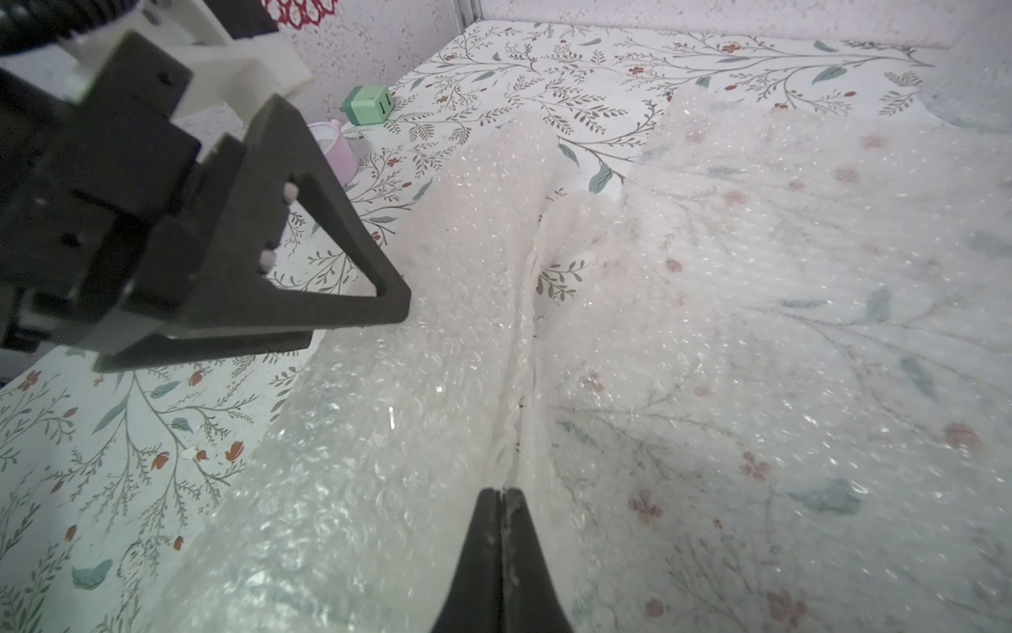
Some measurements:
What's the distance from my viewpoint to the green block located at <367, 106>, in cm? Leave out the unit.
41.5
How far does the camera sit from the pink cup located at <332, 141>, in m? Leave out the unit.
0.374
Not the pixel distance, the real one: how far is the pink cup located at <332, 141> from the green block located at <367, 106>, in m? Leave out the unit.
0.073
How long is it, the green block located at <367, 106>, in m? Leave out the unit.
0.060
